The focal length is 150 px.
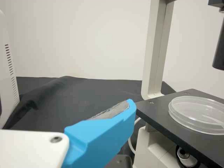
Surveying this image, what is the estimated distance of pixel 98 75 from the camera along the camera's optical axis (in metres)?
1.00

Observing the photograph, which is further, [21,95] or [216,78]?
[216,78]

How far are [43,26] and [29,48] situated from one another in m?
0.17

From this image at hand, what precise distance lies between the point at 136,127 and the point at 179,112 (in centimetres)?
28.8

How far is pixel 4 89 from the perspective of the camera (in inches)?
18.42

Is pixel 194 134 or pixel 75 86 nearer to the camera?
pixel 194 134

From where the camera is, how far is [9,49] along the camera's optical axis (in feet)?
1.70

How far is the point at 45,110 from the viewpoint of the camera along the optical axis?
0.59 metres

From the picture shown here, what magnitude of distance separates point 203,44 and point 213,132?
84.4cm

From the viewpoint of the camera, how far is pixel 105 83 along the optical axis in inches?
35.89

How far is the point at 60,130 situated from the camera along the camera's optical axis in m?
0.47

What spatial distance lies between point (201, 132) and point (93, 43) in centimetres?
82.7

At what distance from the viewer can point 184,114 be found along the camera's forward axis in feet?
0.76

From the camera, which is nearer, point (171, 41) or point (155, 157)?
point (155, 157)

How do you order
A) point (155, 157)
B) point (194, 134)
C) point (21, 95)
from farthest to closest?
1. point (21, 95)
2. point (155, 157)
3. point (194, 134)

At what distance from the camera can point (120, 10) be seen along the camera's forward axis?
872 mm

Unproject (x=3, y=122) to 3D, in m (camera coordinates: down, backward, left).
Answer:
(0.116, -0.456, 0.322)

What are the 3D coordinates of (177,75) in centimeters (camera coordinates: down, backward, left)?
(-5.1, -95.2, -40.6)

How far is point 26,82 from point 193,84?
1.01 metres

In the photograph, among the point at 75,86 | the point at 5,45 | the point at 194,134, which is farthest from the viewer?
the point at 75,86

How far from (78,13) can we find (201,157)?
2.999 feet

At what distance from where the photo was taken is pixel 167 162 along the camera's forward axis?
0.26 metres

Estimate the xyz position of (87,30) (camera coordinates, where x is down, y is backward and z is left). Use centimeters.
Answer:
(-31.4, -91.2, 14.8)
